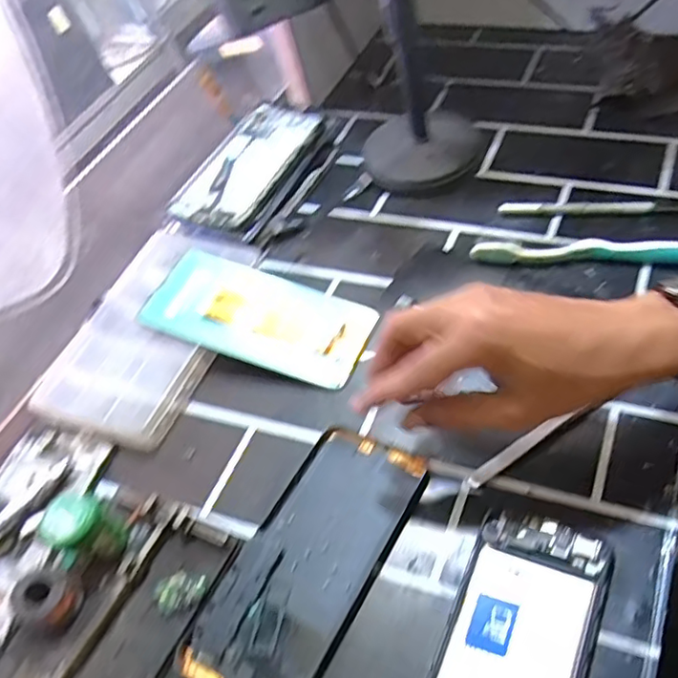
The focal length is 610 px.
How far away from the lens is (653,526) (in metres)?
0.304

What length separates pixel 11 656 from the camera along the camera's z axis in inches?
13.98

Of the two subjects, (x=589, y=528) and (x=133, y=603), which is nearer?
(x=589, y=528)

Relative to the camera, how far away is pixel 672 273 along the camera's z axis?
420mm

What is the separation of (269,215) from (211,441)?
0.205 meters

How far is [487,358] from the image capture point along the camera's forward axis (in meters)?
0.275

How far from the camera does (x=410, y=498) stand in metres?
0.354

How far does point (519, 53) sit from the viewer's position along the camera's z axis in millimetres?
653

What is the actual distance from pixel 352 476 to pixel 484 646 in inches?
5.13

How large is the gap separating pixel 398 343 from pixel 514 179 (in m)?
0.274

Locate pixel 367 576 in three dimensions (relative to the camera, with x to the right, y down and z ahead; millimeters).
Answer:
(16, 133, 331)

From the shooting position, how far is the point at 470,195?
20.60 inches

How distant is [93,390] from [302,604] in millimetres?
227

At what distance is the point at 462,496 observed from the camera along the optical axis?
347mm

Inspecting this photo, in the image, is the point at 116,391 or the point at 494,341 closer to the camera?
the point at 494,341

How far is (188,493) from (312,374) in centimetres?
11.0

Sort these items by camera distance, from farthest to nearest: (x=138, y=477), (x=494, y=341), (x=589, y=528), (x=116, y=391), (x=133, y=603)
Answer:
(x=116, y=391) > (x=138, y=477) > (x=133, y=603) > (x=589, y=528) > (x=494, y=341)

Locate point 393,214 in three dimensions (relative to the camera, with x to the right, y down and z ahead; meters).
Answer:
(0.049, -0.102, 0.523)

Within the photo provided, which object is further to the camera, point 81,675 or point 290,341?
point 290,341

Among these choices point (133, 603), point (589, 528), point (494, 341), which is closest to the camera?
point (494, 341)

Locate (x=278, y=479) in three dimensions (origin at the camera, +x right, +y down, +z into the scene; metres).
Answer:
(-0.037, 0.090, 0.388)

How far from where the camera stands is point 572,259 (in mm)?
436

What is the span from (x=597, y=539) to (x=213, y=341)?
28.5 centimetres
